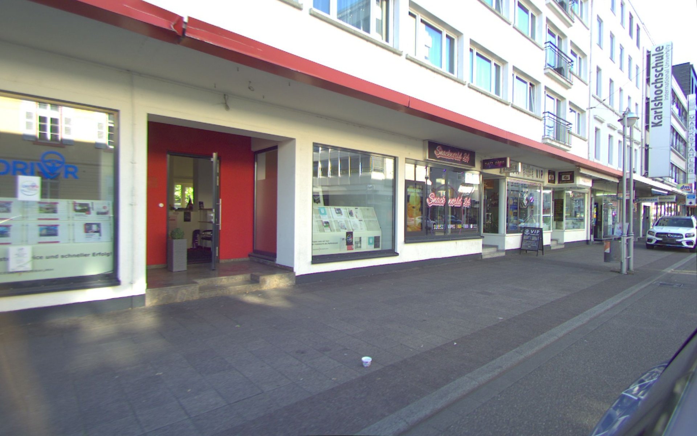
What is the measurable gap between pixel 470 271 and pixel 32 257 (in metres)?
8.49

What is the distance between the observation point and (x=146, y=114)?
18.2 ft

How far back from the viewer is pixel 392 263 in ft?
29.4

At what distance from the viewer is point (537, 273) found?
9038mm

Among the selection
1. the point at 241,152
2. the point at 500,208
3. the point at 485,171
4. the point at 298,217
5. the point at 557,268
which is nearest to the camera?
the point at 298,217

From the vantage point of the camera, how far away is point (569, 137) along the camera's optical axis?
1692 centimetres

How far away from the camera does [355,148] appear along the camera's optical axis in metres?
8.17

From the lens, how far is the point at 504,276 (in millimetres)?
8503

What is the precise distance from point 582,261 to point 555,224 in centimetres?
635

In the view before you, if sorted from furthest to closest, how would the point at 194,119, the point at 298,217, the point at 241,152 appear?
the point at 241,152 > the point at 298,217 > the point at 194,119

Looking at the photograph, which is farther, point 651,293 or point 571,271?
point 571,271

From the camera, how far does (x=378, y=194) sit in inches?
380

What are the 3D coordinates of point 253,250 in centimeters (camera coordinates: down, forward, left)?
(83, 860, 215)

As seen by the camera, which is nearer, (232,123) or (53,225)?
(53,225)

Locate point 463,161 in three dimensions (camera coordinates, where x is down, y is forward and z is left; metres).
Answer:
(-1.49, 10.68, -3.54)

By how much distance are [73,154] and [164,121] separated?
4798 millimetres

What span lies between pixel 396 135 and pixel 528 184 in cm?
915

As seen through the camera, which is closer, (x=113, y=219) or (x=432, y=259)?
(x=113, y=219)

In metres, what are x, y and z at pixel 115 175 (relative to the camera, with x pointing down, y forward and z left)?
(-0.53, 5.11, 3.24)

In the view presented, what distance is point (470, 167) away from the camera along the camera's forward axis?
11342 millimetres

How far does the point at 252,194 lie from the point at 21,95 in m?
4.60

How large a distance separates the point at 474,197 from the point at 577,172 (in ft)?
19.4

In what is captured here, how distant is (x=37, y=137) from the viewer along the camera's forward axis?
27.9 feet
